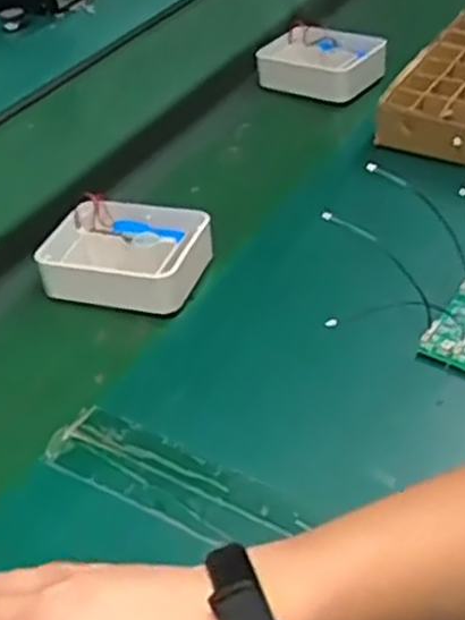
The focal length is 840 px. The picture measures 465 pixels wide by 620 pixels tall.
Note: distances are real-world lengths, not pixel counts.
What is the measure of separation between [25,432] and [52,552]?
3.41 inches

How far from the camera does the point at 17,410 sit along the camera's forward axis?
61.2 centimetres

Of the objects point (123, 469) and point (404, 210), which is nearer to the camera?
point (123, 469)

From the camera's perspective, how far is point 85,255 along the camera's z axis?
699 millimetres

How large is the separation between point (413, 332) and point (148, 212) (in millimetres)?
257

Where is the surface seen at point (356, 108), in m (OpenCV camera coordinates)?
(0.137, -0.222, 0.924)

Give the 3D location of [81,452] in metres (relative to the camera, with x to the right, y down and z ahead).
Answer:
(-0.101, 0.095, 0.559)

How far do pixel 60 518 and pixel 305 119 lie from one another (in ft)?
1.698

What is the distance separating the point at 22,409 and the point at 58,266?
0.420 feet

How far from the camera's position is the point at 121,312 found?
0.684m

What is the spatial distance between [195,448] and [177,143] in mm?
436

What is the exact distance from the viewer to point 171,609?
37.8cm

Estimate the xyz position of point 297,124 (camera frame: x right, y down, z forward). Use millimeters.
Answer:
(70, -199, 897)

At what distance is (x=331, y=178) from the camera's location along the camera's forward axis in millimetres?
655

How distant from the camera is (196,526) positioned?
0.514m

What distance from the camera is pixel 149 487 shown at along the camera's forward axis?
0.532m

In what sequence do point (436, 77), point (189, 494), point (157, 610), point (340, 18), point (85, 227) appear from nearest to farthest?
point (157, 610)
point (189, 494)
point (85, 227)
point (436, 77)
point (340, 18)

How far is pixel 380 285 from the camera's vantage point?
60.1cm

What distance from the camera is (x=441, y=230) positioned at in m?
0.646

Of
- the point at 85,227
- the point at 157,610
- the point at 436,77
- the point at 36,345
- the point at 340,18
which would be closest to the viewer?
the point at 157,610

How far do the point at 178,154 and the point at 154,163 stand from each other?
27mm

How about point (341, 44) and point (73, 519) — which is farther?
point (341, 44)
